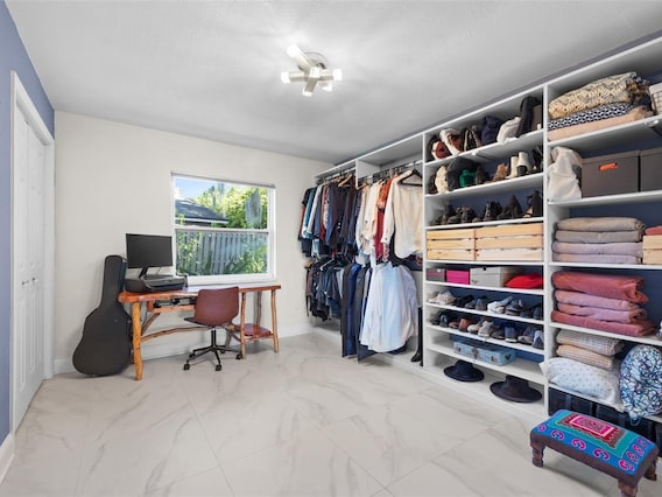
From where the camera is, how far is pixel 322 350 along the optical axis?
12.1 ft

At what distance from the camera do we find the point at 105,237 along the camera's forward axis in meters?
3.23

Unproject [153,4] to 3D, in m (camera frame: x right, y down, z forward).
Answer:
(-0.94, -1.29, 1.76)

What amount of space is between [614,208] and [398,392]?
1.98 m

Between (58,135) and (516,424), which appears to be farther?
(58,135)

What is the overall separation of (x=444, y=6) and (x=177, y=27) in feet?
4.93

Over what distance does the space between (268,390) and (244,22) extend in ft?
8.27

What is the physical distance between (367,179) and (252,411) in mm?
2552

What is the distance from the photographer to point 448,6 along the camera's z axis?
1737 mm

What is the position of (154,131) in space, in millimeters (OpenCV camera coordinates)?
(-1833, -1218, 3469)

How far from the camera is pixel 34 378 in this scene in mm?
2547

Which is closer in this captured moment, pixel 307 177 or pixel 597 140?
pixel 597 140

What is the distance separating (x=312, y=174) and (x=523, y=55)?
2.85m

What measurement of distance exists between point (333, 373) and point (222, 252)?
1.98 meters

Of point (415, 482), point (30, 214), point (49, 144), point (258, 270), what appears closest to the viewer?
point (415, 482)

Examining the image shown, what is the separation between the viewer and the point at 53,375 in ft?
9.57

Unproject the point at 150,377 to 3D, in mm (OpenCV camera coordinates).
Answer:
(-1561, 1120, 2897)

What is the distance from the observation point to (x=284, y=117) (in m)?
3.13

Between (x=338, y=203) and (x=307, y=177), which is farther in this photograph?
(x=307, y=177)

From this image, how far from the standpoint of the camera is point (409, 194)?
3.09 m

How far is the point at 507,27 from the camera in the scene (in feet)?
6.15

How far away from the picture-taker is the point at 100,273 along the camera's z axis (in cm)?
319

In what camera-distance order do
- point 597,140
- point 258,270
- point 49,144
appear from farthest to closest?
point 258,270 → point 49,144 → point 597,140
